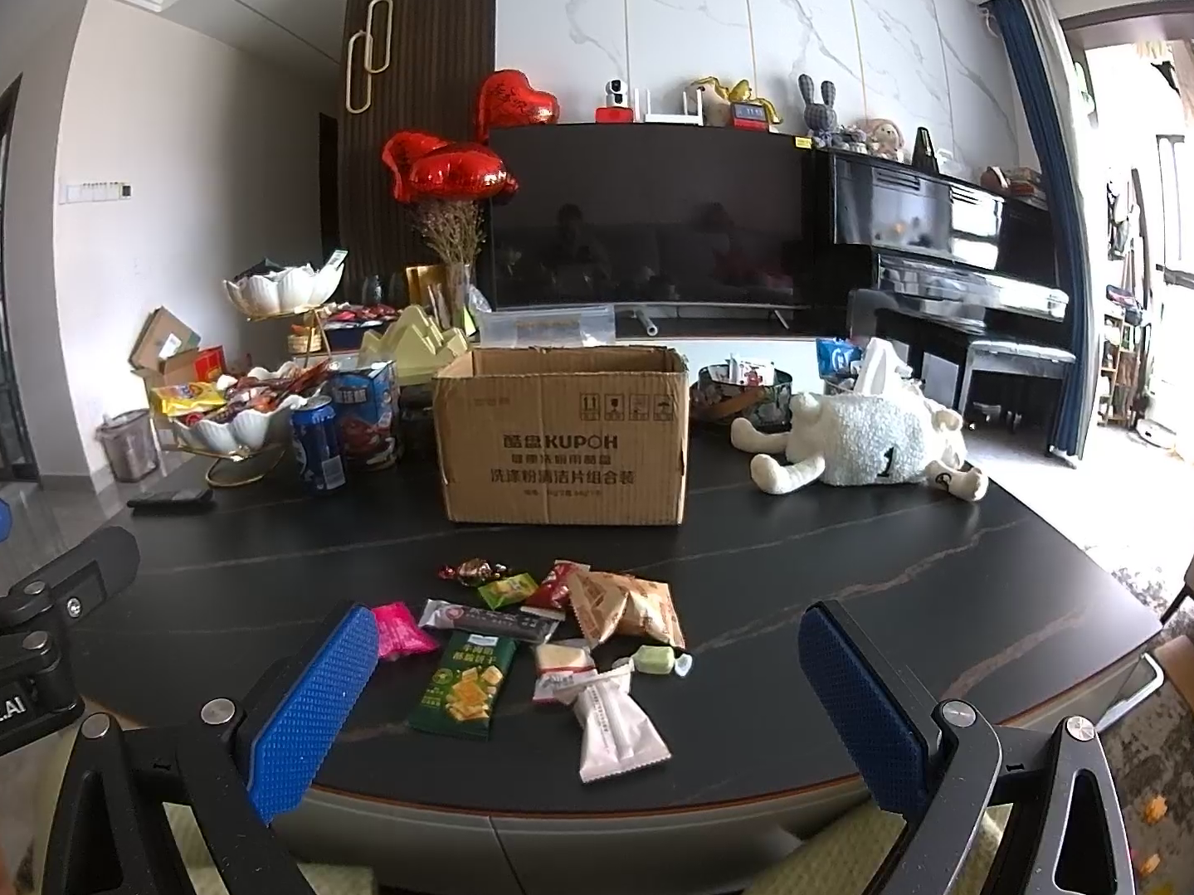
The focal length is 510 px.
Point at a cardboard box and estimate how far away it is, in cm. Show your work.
Location: (546, 435)
Edges: (436, 435), (687, 435)
Size in pixels = 687 − 436 = 251 px
True size ≈ 23.4 cm
Depth = focal length × true size ÷ size in pixels = 510 × 23.4 ÷ 251 = 47.5 cm
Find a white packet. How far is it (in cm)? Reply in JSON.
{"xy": [620, 741], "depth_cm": 25.6}
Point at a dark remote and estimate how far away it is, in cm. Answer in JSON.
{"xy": [177, 498], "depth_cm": 52.7}
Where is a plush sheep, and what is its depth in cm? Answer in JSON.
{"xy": [850, 438], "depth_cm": 53.7}
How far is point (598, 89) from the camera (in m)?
1.644
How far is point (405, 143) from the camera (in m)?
1.574
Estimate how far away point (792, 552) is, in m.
0.447
